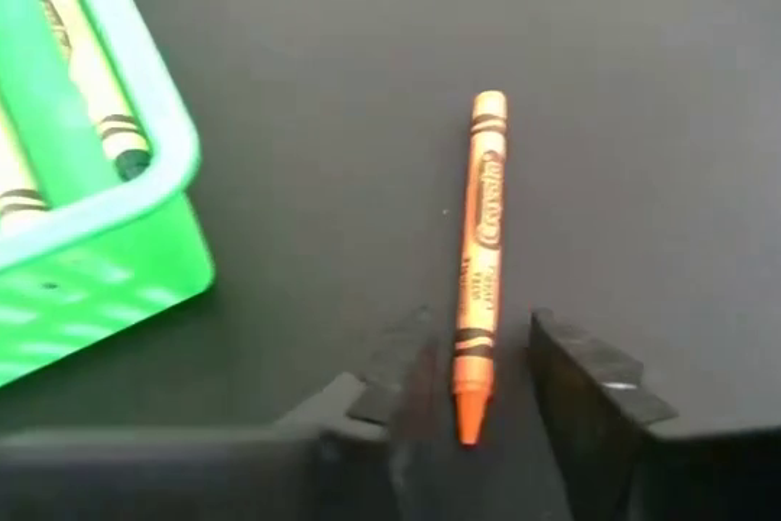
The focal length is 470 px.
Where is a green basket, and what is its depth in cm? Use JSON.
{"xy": [60, 188], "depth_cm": 11.0}
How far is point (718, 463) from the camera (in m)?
0.044
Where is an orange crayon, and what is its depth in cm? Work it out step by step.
Pixel: (478, 248)
Edge pixels: (469, 446), (492, 91)
Size in the image = √((492 − 469)² + (446 − 91)²) = 356 px
Actual size ≈ 8.8 cm
Distance from the camera = focal length × actual size ÷ size in the image = 470 × 8.8 ÷ 356 = 11.6 cm
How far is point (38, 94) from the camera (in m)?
0.118
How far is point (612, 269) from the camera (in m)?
0.118
